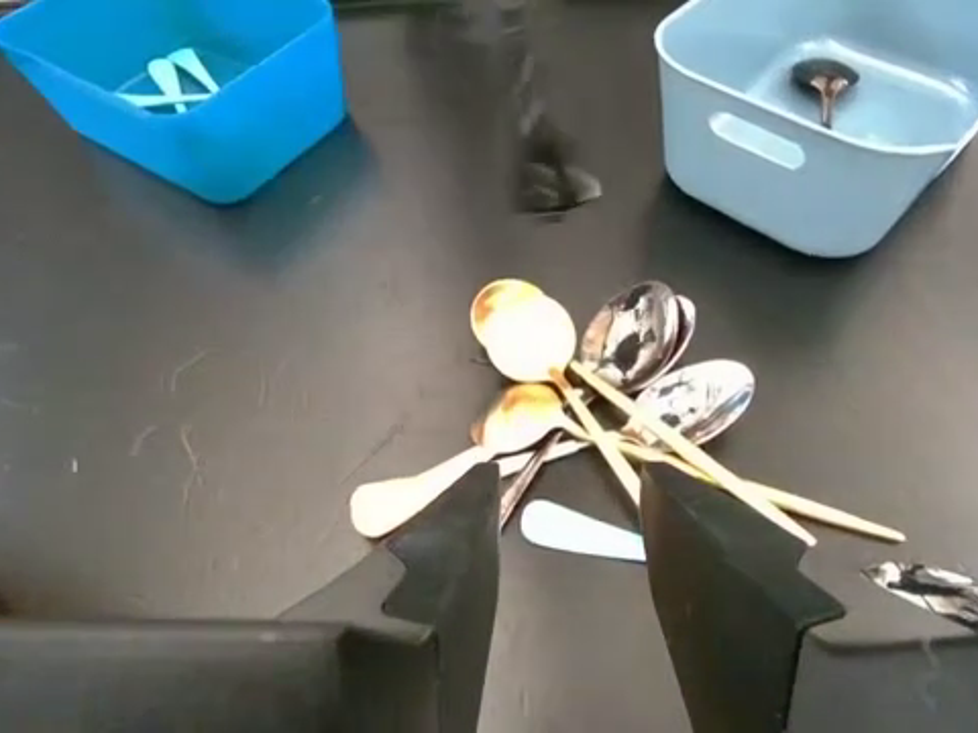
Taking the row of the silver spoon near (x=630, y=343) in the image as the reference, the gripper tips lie below it.
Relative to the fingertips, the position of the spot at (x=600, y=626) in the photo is lower.
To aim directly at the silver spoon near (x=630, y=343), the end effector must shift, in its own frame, down.
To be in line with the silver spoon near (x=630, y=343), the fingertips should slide 4.0 cm right.
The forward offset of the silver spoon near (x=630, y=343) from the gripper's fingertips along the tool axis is 16.6 cm.
